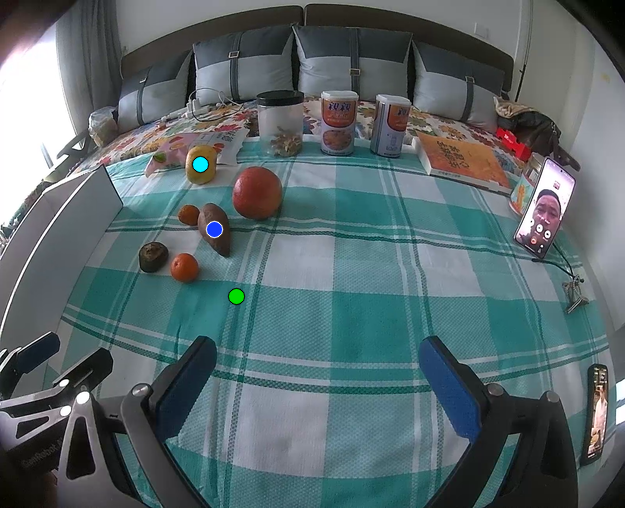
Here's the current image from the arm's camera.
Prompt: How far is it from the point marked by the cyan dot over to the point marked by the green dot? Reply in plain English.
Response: The estimated distance from the point marked by the green dot to the point marked by the cyan dot is 0.24 m.

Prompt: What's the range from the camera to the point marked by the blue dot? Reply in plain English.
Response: The range from the camera to the point marked by the blue dot is 0.26 m.

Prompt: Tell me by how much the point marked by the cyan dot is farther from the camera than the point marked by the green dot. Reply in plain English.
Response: The extra depth of the point marked by the cyan dot over the point marked by the green dot is 0.09 m.

